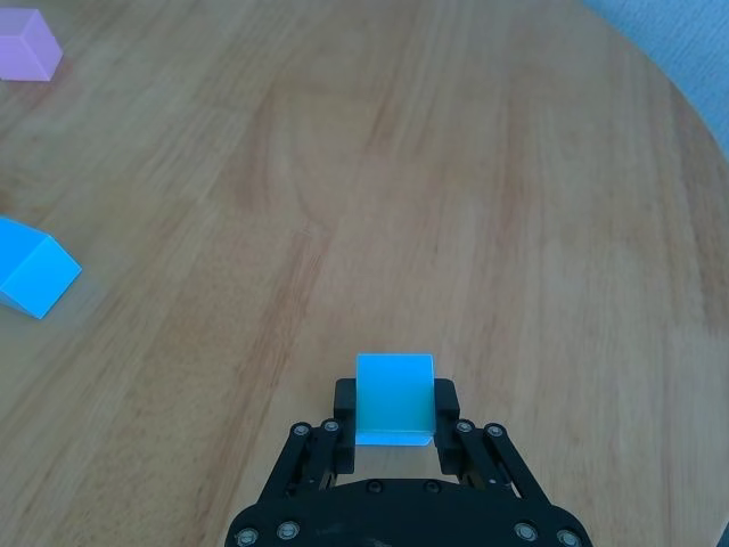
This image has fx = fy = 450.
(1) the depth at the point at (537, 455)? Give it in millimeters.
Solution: About 190 mm
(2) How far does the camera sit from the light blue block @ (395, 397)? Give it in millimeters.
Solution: About 167 mm
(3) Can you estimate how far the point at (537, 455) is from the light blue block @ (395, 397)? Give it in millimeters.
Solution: About 73 mm
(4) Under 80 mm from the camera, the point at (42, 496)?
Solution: Nope
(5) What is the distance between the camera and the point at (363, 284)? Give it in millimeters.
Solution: About 228 mm
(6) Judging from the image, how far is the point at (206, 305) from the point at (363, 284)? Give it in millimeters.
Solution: About 78 mm
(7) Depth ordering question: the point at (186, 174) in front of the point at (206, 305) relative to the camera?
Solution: Nope
